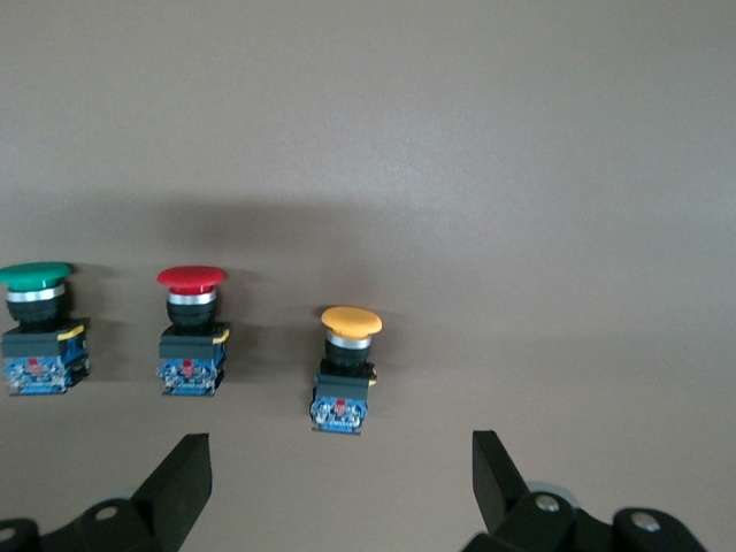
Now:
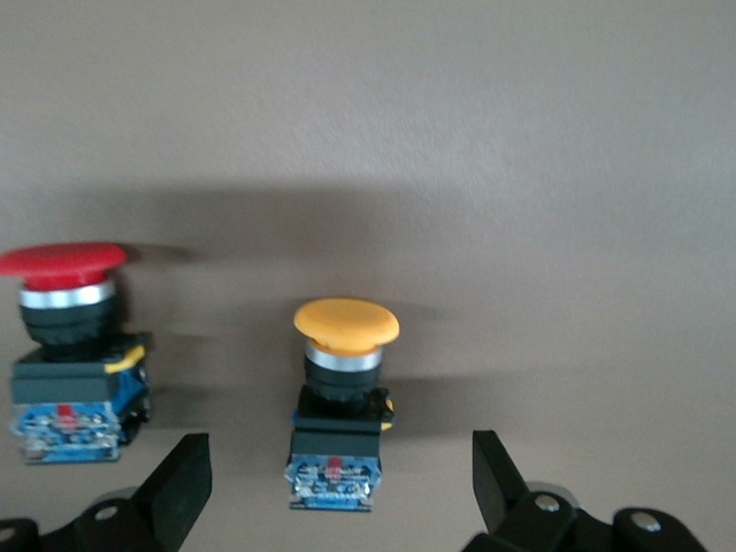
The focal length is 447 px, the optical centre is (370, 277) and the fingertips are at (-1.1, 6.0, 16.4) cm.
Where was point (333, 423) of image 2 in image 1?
[341, 379]
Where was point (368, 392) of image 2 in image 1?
[362, 362]
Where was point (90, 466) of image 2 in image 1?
[197, 398]
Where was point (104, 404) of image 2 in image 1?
[211, 360]
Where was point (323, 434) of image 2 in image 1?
[335, 385]
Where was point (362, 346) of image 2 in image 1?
[360, 334]
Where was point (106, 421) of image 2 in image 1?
[209, 371]
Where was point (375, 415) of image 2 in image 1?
[365, 376]
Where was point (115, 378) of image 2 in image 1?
[215, 347]
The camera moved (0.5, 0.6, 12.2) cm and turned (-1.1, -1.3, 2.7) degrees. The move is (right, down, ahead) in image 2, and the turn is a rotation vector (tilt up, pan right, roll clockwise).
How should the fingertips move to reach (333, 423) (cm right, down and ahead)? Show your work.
In image 1: (341, 379)
Lens distortion: small
Without the rotation = (341, 379) rotated by (1.1, 1.3, -2.7) degrees = (356, 371)
Parallax in y = 371 − 423 = -52 px
Pixels from centre = 371 − 277 = 94 px
Depth = (focal length × move down − pixels from centre × move ahead) ÷ parallax = (447 × 0.6 − 94 × 12.2) ÷ (-52) = (268.2 − 1146.8) ÷ (-52) = -878.6 ÷ (-52) = 16.9 cm
Right of the camera = (x − centre x) × depth ÷ focal length = (333 − 370) × 16.9 ÷ 447 = -1.4 cm
Down from the camera = (y − centre y) × depth ÷ focal length = (423 − 277) × 16.9 ÷ 447 = 5.5 cm
Offset = (right, down, depth) − fingertips = (-1.4, 5.5, 16.9) − (-1.1, 6.0, 16.4) = (-0.3, -0.5, 0.5) cm
Is that point where the fingertips would close? maybe
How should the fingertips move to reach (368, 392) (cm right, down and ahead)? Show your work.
In image 1: (362, 362)
Lens distortion: small
Without the rotation = (362, 362) rotated by (1.1, 1.3, -2.7) degrees = (376, 353)
Parallax in y = 353 − 392 = -39 px
Pixels from centre = 353 − 277 = 76 px
Depth = (focal length × move down − pixels from centre × move ahead) ÷ parallax = (447 × 0.6 − 76 × 12.2) ÷ (-39) = (268.2 − 927.2) ÷ (-39) = -659 ÷ (-39) = 16.9 cm
Right of the camera = (x − centre x) × depth ÷ focal length = (368 − 370) × 16.9 ÷ 447 = -0.1 cm
Down from the camera = (y − centre y) × depth ÷ focal length = (392 − 277) × 16.9 ÷ 447 = 4.3 cm
Offset = (right, down, depth) − fingertips = (-0.1, 4.3, 16.9) − (-1.1, 6.0, 16.4) = (1.0, -1.7, 0.5) cm
Is that point where the fingertips would close? maybe
